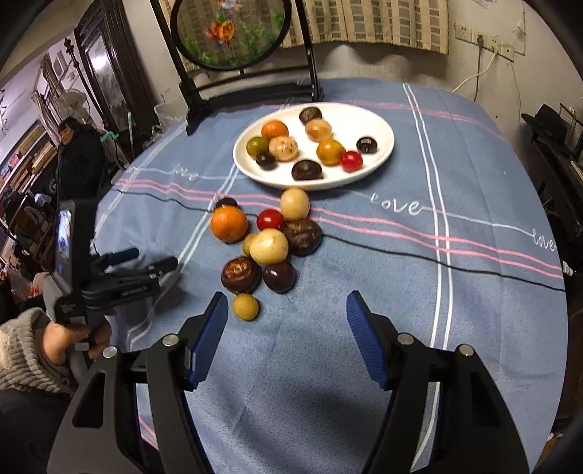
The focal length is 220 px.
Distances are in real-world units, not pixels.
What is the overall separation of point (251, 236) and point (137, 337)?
0.20m

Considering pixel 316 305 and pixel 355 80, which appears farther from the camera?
pixel 355 80

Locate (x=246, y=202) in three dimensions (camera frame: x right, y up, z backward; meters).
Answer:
(-0.060, 0.051, -0.309)

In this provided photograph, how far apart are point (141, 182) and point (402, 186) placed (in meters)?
0.51

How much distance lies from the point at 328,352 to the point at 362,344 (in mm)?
99

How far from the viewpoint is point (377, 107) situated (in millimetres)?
387

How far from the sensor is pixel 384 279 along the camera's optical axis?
204 millimetres

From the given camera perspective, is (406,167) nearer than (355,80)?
Yes

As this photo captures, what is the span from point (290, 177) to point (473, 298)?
278 mm

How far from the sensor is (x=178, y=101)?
965 millimetres

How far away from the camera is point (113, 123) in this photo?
1247 millimetres

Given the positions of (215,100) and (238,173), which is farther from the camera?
(215,100)

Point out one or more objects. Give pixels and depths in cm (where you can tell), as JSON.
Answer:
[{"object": "blue striped tablecloth", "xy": [455, 291], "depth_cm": 17.1}, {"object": "person", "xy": [78, 160]}, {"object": "round fish screen", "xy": [233, 32]}, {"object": "red fruit", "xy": [270, 219], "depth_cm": 25.2}, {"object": "white oval plate", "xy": [379, 125], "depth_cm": 31.8}]

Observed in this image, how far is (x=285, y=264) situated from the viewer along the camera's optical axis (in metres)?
0.22

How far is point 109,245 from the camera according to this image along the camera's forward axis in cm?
32.7

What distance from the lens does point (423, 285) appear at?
18.7cm

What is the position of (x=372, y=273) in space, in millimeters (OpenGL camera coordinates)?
(84, -35, -211)

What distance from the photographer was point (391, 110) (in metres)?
0.37
